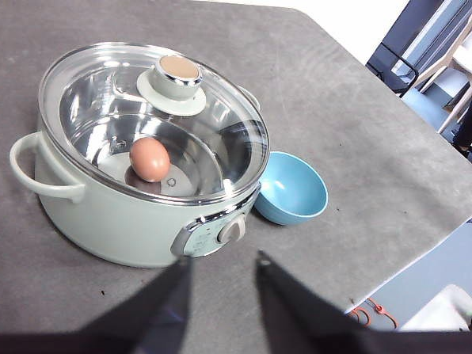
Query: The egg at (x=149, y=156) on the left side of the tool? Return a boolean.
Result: True
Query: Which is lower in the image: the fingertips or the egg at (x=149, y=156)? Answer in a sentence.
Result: In the image, the fingertips appear lower than the egg at (x=149, y=156).
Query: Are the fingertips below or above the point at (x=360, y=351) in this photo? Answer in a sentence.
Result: The fingertips appear above the point at (x=360, y=351) in the photo.
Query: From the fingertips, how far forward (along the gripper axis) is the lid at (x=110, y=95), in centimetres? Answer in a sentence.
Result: Measured along the approach axis, the fingertips are short of the lid at (x=110, y=95) by 32.1 cm.
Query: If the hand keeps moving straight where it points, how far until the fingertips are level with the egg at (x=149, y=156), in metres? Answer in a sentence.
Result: Looking down the gripper's axis, the fingertips are behind the egg at (x=149, y=156) by 0.268 m.
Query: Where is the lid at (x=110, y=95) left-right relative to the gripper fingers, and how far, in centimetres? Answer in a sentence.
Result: The arm's lateral step to align the jaws with the lid at (x=110, y=95) is 13.4 cm to the left.
